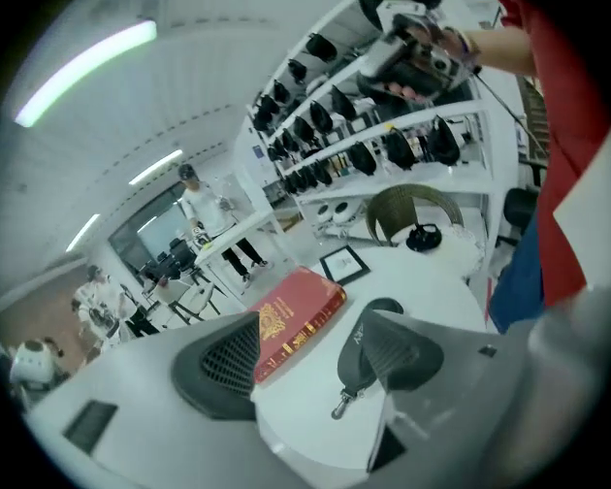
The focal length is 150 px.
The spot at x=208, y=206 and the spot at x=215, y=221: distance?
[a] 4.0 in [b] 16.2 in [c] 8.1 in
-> c
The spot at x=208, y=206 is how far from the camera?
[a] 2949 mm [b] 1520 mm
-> b
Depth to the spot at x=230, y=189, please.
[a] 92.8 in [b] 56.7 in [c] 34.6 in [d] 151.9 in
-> d
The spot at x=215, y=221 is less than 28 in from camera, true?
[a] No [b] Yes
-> a
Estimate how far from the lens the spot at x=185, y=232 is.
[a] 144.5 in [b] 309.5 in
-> a
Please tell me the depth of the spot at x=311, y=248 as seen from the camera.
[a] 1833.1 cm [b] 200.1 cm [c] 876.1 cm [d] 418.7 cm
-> b
